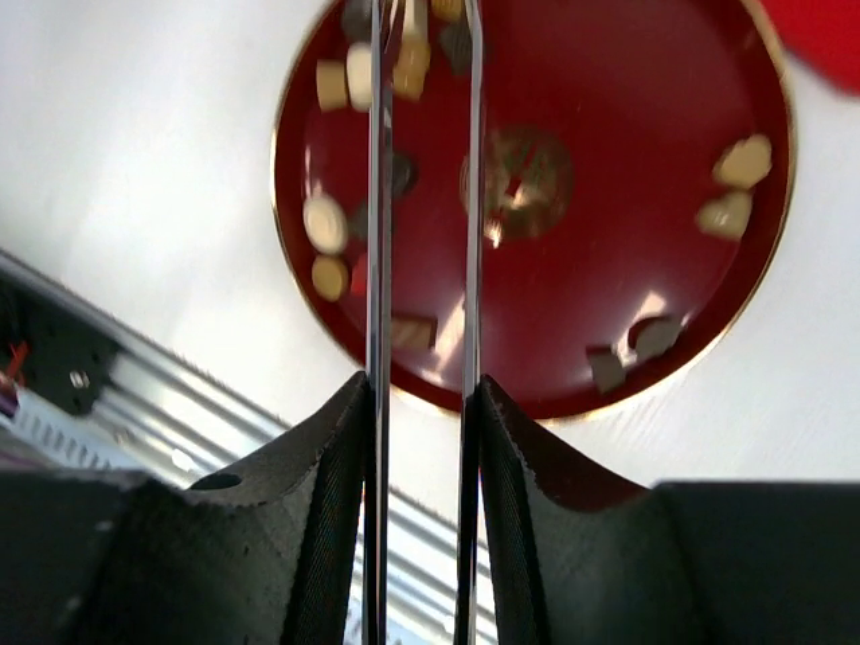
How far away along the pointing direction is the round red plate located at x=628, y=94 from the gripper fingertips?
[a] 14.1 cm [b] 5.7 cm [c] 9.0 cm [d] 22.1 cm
d
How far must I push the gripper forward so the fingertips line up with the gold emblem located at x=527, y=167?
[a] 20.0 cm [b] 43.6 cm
a
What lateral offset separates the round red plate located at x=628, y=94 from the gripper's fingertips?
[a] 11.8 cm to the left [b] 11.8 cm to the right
b
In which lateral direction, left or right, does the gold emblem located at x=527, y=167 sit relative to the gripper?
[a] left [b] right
b
